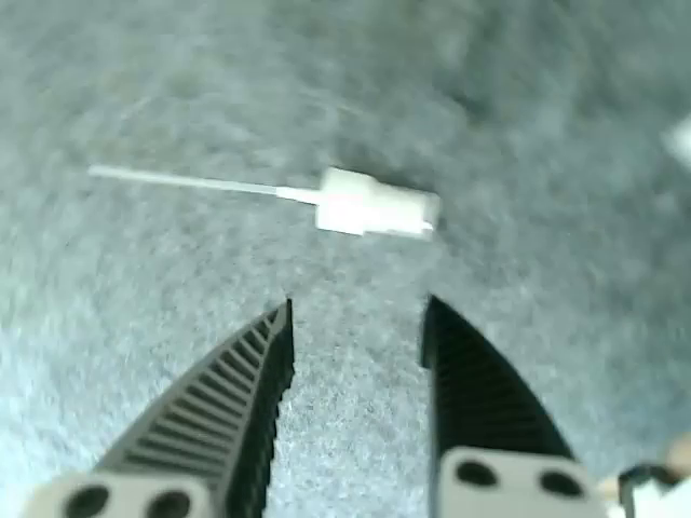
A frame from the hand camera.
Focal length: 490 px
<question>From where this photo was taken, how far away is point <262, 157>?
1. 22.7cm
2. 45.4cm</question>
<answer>1</answer>
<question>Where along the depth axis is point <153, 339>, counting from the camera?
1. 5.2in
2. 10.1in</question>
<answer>2</answer>
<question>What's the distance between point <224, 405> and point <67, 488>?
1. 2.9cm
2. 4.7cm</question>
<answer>1</answer>
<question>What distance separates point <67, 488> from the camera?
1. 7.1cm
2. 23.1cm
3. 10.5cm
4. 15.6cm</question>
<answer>1</answer>
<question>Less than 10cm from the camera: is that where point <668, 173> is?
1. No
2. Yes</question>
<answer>1</answer>
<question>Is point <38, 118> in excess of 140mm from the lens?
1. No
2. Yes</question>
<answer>2</answer>
